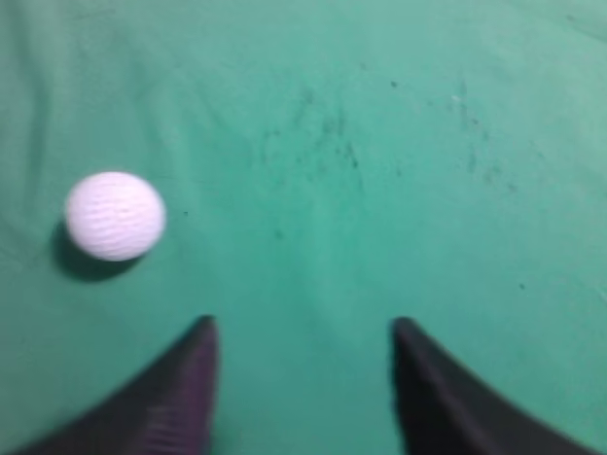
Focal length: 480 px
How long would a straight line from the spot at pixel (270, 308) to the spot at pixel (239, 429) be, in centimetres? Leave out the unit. 6.0
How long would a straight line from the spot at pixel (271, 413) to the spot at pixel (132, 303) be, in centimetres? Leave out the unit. 8.8
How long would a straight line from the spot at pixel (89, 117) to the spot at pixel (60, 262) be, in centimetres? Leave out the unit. 7.6
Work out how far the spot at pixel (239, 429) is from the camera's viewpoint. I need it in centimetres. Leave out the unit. 23.9
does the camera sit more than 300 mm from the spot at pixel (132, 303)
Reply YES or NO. NO
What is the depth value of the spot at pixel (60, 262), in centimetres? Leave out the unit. 24.4
